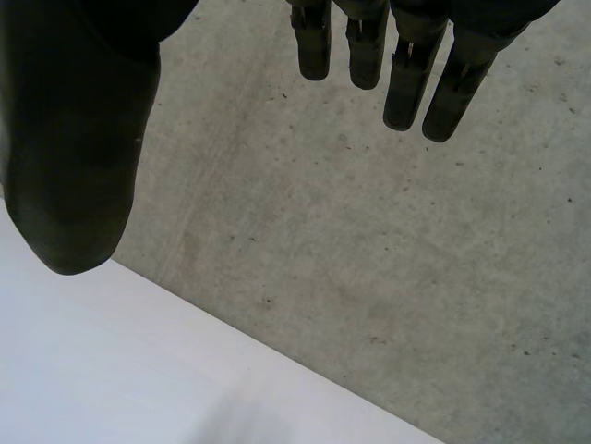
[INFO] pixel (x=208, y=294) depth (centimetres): 70
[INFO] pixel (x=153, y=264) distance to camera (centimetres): 71
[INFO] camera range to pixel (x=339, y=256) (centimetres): 65
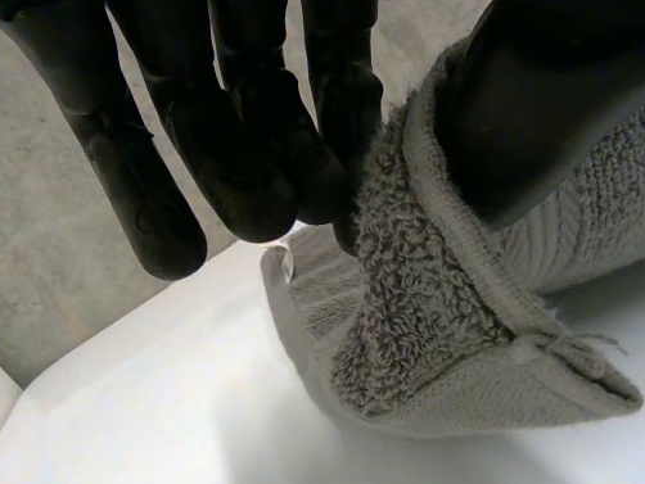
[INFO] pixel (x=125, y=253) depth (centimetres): 57
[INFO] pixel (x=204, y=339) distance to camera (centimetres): 40
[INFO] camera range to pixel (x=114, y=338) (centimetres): 52
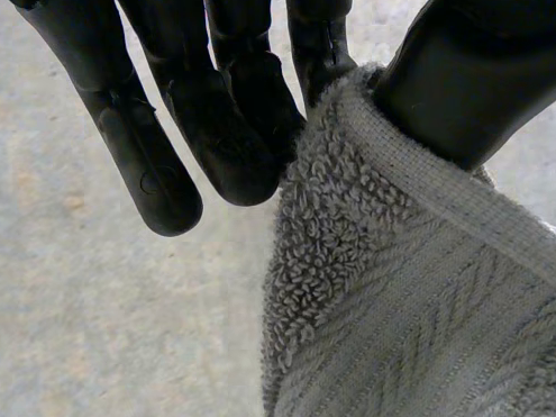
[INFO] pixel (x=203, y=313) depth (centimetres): 64
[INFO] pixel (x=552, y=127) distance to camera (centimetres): 96
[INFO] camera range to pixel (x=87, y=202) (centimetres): 60
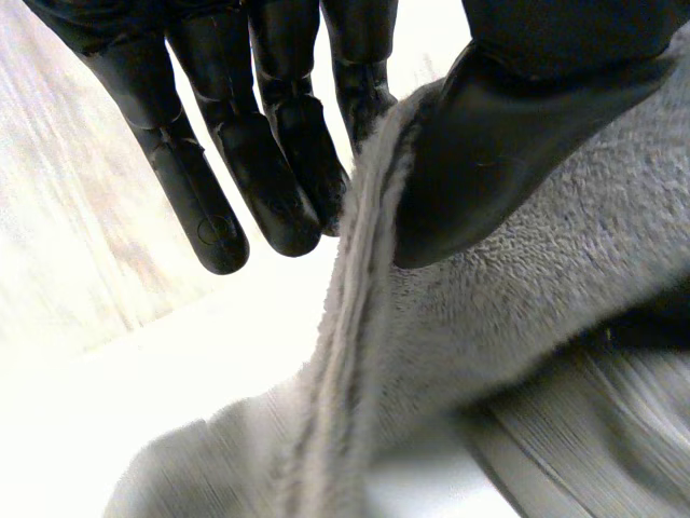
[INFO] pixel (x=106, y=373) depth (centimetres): 50
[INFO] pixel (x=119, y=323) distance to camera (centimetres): 55
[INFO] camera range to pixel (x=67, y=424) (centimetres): 41
